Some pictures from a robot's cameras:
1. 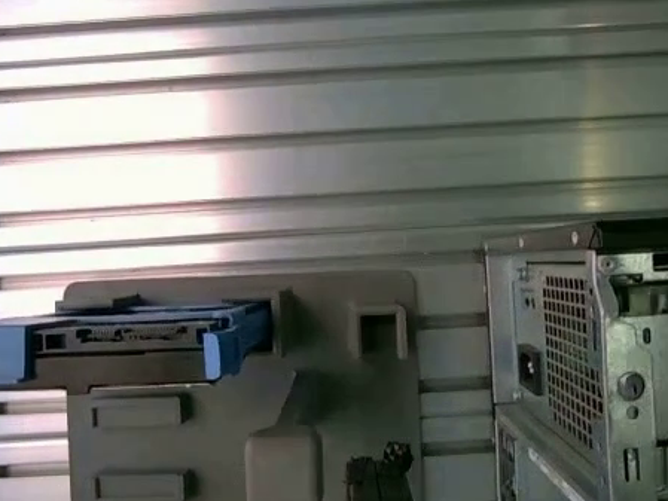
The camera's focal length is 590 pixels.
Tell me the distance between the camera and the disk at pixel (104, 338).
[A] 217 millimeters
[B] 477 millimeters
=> [A]
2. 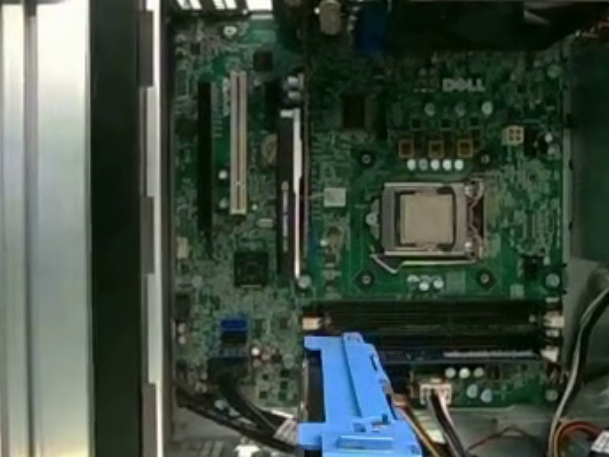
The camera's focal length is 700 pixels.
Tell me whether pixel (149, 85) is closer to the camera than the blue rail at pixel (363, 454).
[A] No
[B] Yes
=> [A]
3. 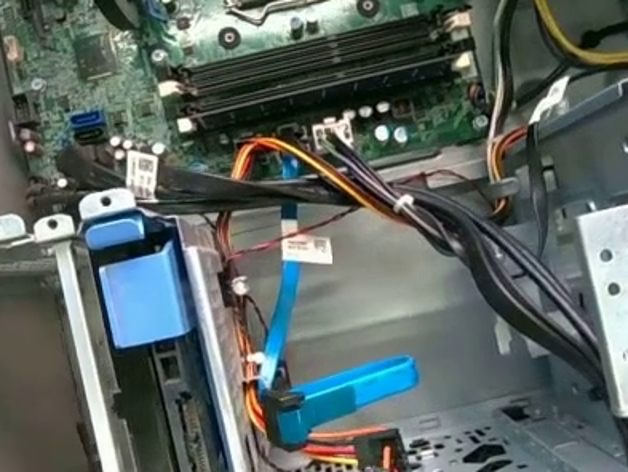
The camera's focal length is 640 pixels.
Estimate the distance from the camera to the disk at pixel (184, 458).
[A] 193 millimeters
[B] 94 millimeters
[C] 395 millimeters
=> [A]
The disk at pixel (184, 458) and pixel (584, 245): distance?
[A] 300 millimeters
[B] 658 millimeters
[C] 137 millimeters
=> [C]
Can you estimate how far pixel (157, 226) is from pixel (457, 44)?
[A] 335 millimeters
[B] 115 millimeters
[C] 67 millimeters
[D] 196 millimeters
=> [D]
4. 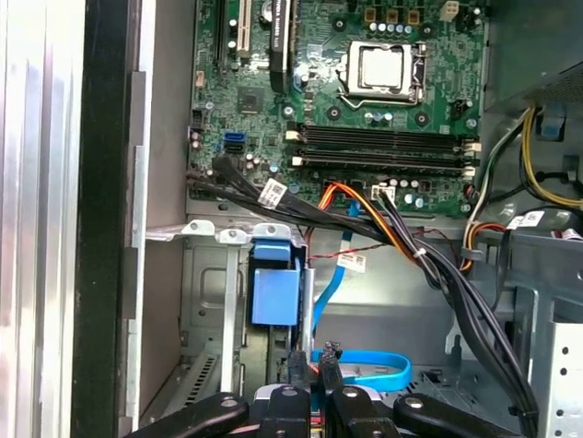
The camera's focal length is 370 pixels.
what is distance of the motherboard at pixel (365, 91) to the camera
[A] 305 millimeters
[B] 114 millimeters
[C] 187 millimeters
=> [A]
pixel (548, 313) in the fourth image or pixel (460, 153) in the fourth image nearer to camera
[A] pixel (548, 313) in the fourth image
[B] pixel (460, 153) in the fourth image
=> [A]
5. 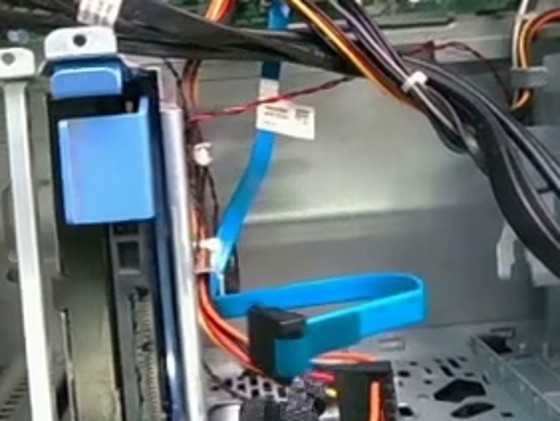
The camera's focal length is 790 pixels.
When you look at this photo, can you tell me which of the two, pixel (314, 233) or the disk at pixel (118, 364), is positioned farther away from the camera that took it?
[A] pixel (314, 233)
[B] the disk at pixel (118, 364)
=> [A]
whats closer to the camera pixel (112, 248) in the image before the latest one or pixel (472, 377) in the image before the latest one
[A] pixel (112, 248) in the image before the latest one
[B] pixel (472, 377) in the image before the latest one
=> [A]
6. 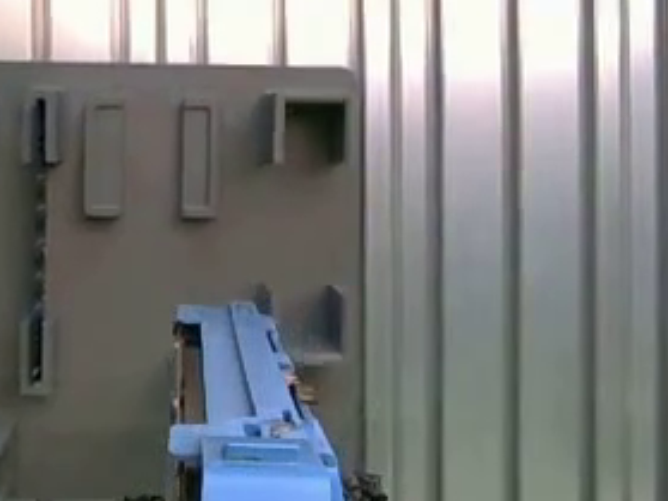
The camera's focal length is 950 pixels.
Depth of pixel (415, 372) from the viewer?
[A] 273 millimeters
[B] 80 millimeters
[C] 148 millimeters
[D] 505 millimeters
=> [D]
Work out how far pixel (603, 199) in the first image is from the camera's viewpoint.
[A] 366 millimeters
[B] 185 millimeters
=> [A]
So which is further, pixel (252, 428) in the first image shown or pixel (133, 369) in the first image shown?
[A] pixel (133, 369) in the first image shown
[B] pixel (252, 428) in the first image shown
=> [B]
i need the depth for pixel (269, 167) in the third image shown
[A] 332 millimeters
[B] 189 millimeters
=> [A]
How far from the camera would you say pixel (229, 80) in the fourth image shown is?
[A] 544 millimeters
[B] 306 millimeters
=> [B]
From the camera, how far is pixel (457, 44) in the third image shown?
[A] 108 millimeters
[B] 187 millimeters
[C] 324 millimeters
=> [C]
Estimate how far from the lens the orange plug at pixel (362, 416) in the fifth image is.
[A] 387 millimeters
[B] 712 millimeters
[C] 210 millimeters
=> [C]
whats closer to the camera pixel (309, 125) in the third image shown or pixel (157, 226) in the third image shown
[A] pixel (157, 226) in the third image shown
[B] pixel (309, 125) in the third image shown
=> [A]
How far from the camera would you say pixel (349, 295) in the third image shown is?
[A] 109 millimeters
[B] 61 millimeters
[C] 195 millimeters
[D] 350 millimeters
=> [D]
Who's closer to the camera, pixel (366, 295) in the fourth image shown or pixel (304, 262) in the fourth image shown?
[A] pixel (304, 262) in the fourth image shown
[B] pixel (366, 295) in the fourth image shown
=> [A]
